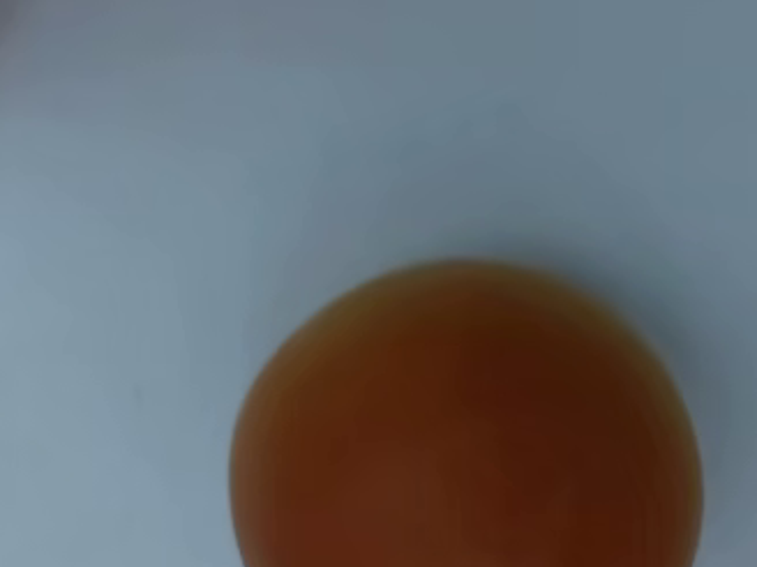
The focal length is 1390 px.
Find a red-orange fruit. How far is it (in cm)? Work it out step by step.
Pixel: (467, 464)
Edges: (231, 493), (700, 493)
Span in the image = 700 - 231 = 469 px
True span ≈ 6.9 cm
Distance from the camera = focal length · true span / span in the image = 1390 · 6.9 / 469 = 20.4 cm
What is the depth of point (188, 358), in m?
0.22
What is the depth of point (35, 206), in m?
0.22
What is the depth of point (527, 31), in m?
0.22
